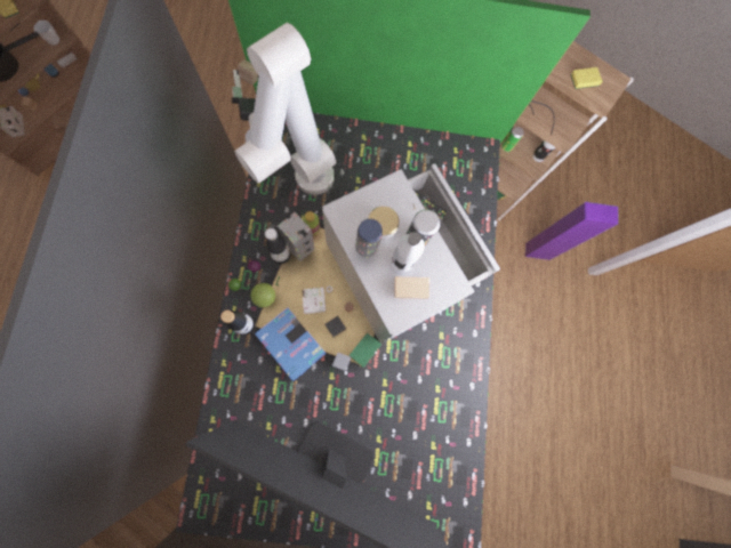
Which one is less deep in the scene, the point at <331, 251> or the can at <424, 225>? The can at <424, 225>
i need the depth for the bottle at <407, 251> 3.2 ft
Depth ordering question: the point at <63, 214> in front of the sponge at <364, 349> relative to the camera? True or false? True
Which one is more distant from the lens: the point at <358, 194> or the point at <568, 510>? The point at <568, 510>
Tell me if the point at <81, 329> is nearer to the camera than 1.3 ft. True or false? False
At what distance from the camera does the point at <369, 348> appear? 4.4 ft
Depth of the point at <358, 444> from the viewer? 4.2 ft
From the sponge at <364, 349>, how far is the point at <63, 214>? 2.8 ft
